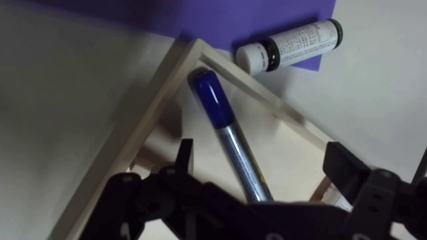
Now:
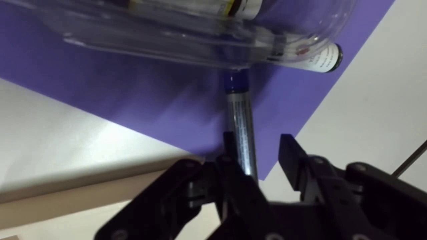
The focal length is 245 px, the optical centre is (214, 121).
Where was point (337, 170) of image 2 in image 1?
on the gripper
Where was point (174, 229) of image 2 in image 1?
on the gripper
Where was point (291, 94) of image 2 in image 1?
out of view
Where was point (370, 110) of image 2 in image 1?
out of view
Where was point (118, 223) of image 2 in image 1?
on the gripper
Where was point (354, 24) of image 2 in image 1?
out of view
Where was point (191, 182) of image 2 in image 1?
on the gripper
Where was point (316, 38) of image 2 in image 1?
out of view
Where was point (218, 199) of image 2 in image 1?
on the gripper
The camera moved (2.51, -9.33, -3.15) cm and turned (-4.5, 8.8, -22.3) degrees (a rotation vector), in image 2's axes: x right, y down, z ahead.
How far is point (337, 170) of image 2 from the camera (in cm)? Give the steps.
Match in image 1: it moves with the camera, so can't triangulate
Depth ≈ 12.9 cm
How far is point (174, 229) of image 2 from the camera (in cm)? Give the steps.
Match in image 1: it moves with the camera, so can't triangulate
Depth ≈ 10.0 cm
